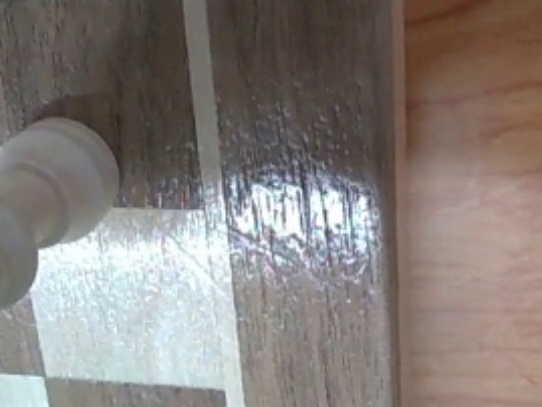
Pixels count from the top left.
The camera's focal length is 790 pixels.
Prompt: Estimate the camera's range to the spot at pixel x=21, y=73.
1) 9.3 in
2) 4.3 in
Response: 2

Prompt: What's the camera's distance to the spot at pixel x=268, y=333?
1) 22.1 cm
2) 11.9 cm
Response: 2

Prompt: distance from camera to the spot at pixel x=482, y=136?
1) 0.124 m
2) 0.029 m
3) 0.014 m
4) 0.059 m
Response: 1

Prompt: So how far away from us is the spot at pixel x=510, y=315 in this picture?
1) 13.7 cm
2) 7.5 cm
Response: 1

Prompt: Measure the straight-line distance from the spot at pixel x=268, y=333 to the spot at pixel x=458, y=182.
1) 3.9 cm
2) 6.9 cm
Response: 1

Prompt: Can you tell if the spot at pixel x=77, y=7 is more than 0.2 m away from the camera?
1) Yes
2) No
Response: 2

